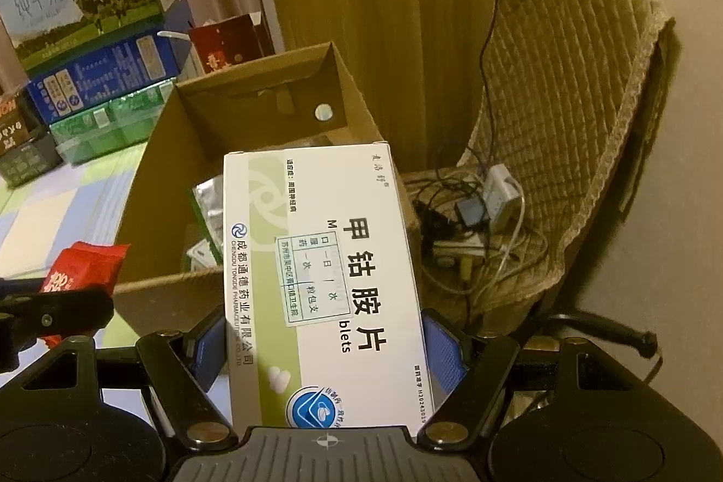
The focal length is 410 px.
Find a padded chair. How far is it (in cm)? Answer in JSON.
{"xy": [572, 102], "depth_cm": 57.6}
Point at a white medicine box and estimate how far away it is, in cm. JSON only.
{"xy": [328, 276], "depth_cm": 13.6}
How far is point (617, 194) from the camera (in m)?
0.589
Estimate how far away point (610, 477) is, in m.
0.038
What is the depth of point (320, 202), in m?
0.147
